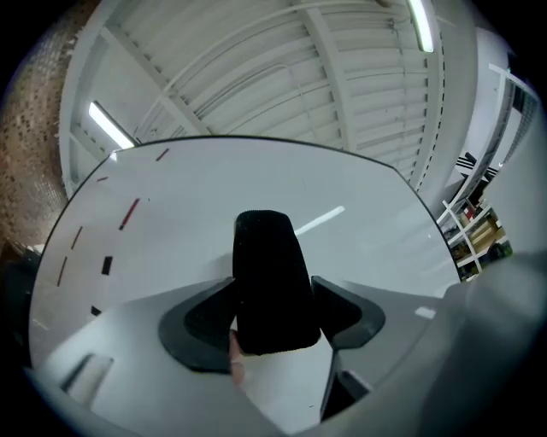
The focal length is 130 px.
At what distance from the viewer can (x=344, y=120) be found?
3.757ft

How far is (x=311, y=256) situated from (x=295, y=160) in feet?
0.765

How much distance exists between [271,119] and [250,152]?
1.392 meters

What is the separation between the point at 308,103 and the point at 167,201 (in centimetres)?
166.8

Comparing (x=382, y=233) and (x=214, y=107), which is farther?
(x=214, y=107)

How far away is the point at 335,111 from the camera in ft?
3.913

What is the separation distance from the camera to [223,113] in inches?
46.42

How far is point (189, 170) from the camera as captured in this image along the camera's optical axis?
8.94 inches

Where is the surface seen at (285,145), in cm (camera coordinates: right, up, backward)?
(3.4, 20.4, -34.3)

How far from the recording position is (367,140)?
146.1 cm

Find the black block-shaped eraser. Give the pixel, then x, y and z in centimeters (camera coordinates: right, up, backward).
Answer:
(269, 281), at (-0.3, -5.2, -9.7)

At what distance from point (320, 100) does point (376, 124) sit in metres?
0.892

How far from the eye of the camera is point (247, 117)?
49.17 inches

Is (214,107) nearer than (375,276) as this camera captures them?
No

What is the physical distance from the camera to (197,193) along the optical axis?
7.60 inches

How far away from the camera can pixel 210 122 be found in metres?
1.243

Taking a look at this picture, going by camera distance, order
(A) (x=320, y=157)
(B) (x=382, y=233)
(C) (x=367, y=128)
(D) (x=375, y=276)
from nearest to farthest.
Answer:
(D) (x=375, y=276) → (B) (x=382, y=233) → (A) (x=320, y=157) → (C) (x=367, y=128)

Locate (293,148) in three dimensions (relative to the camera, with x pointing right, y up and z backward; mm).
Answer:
(57, 194, -340)
